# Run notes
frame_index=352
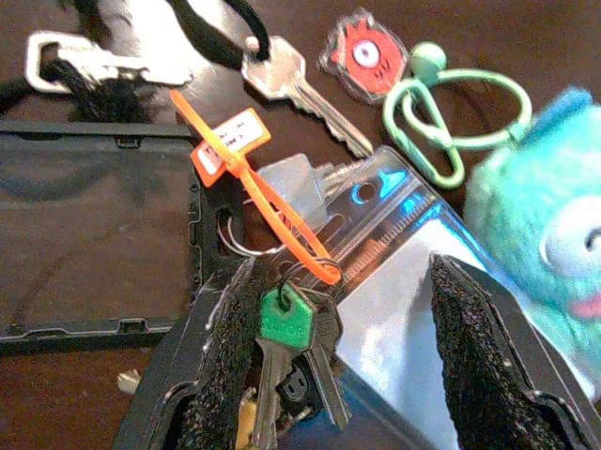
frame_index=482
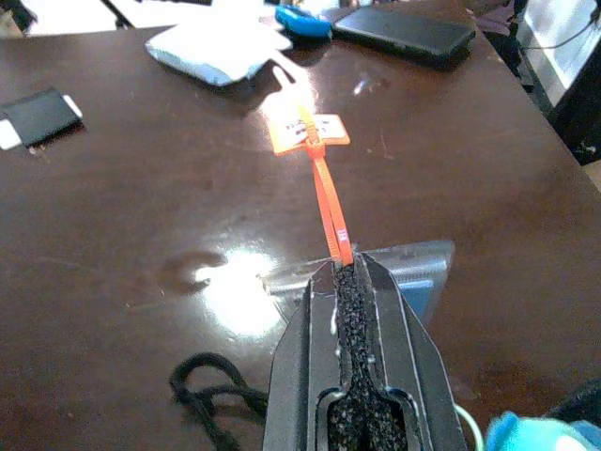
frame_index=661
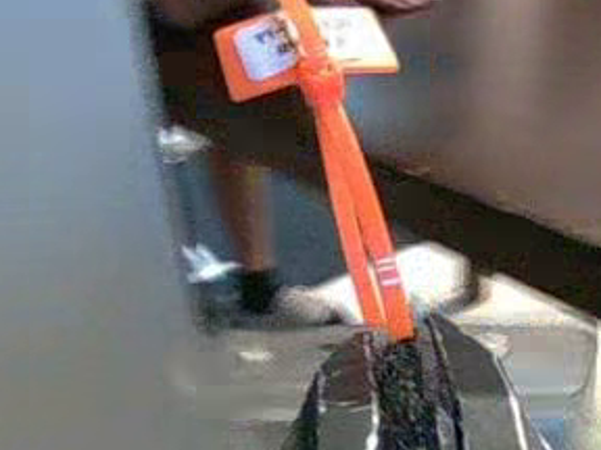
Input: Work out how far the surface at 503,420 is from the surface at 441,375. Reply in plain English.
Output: Going straight from the surface at 503,420 to the surface at 441,375 covers 1.0 cm.
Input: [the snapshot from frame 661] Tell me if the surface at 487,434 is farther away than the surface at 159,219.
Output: no
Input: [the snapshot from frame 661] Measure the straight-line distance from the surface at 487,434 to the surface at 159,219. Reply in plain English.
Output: In the real scene, the surface at 487,434 and the surface at 159,219 are separated by 78.0 cm, point to point.
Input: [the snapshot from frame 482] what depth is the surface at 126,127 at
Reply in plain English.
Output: The surface at 126,127 lies at roughly 39.1 cm from the camera.
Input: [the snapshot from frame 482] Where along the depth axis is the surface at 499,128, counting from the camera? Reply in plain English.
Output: The estimated depth of the surface at 499,128 from the camera is 34.9 cm.
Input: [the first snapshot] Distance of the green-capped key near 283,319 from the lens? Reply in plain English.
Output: Seen from the camera, the green-capped key near 283,319 lies at a depth of 11.0 cm.
